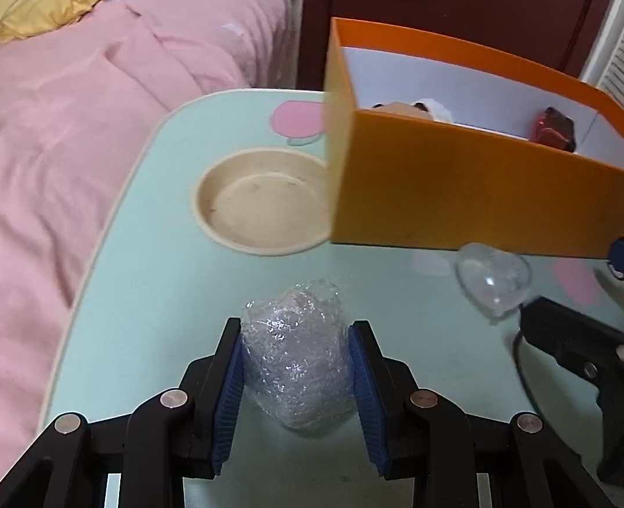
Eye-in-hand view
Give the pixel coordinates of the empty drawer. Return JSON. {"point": null}
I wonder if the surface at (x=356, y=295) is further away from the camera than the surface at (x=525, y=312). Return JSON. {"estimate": true}
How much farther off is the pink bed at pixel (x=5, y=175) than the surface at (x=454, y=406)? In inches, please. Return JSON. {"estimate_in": 6.1}
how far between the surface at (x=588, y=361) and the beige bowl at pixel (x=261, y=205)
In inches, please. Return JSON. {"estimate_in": 6.5}
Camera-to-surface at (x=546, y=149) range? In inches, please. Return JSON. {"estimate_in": 4.4}
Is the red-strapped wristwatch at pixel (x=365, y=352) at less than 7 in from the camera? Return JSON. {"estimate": null}
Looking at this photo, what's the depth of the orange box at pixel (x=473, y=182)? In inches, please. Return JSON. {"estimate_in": 5.0}
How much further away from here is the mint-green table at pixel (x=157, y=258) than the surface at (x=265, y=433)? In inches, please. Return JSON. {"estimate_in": 1.5}
